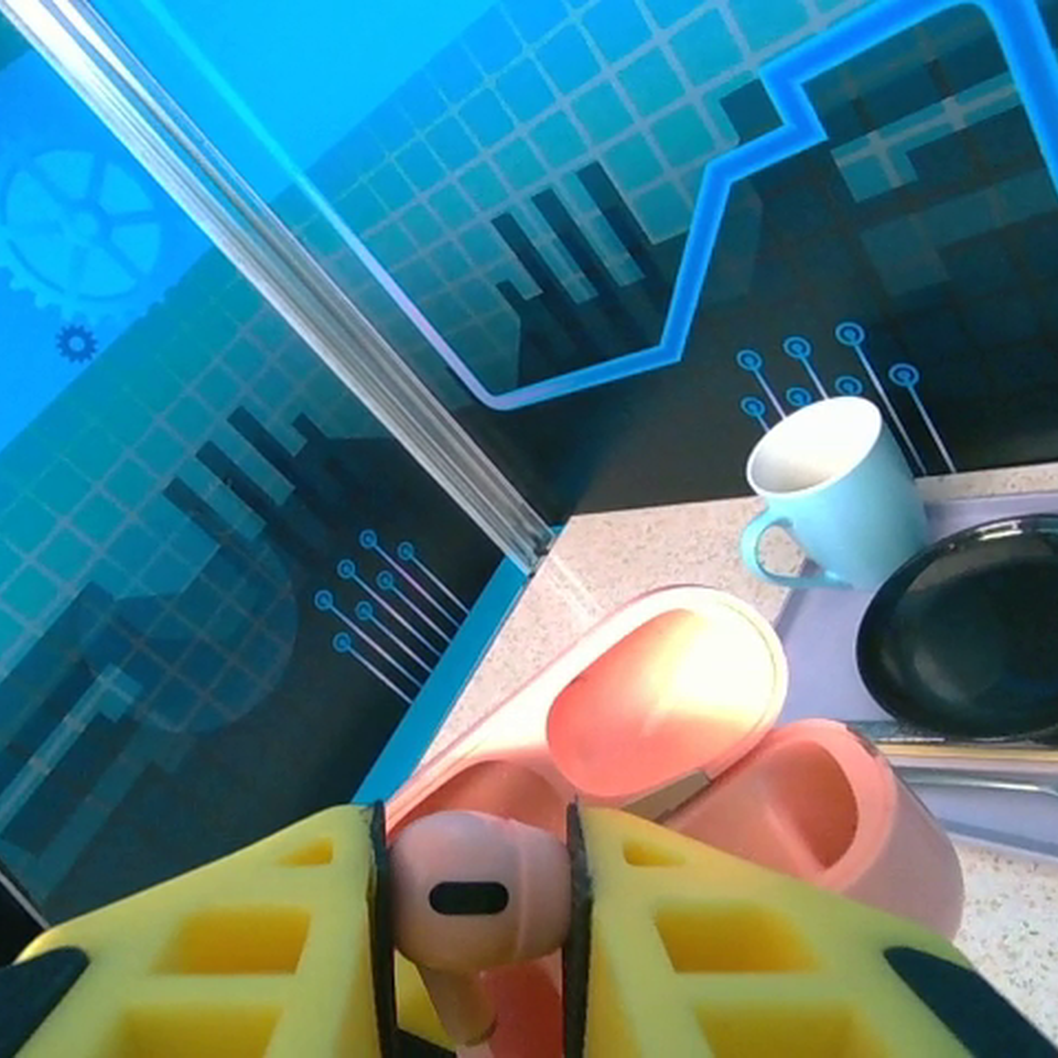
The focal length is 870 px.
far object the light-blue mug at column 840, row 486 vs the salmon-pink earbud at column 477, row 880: light-blue mug
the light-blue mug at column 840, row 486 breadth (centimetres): 9.4
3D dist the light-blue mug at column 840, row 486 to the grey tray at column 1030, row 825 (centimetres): 19.2
